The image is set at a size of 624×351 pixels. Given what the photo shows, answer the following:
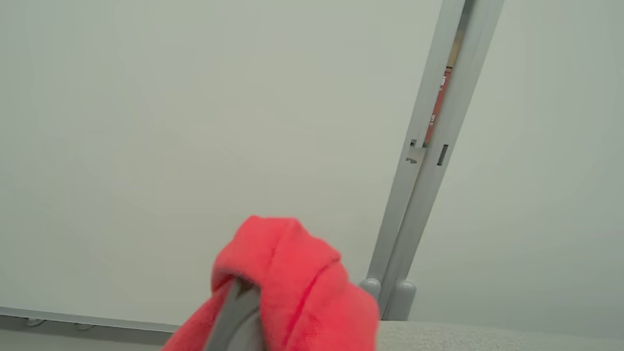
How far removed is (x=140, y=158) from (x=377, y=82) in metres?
0.39

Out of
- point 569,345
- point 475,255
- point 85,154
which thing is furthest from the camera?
point 475,255

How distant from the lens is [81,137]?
1.896 ft

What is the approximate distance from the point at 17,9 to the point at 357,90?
1.625 ft

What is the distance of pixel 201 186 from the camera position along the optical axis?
631 millimetres

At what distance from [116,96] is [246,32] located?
21.7cm

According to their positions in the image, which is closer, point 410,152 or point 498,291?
point 410,152

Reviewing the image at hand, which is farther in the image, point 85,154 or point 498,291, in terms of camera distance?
point 498,291

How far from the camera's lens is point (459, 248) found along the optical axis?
2.367 feet

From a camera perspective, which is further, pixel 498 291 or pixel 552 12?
pixel 498 291

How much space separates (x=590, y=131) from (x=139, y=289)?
809 millimetres

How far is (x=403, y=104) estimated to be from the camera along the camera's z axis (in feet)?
2.04

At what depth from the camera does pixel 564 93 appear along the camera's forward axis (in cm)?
63.3

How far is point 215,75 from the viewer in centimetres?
57.2

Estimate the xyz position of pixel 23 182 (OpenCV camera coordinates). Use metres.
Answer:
(-0.479, 0.010, 0.592)

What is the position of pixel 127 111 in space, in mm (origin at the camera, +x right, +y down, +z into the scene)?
(-282, -99, 574)

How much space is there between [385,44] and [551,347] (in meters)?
0.44

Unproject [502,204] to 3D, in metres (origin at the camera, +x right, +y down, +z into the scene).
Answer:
(0.320, 0.050, 0.696)

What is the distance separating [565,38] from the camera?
23.73 inches

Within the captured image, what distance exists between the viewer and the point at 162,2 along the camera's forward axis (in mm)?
526

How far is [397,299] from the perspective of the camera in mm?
738

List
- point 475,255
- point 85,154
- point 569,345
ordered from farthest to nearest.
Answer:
point 475,255, point 85,154, point 569,345

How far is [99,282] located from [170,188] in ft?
0.81
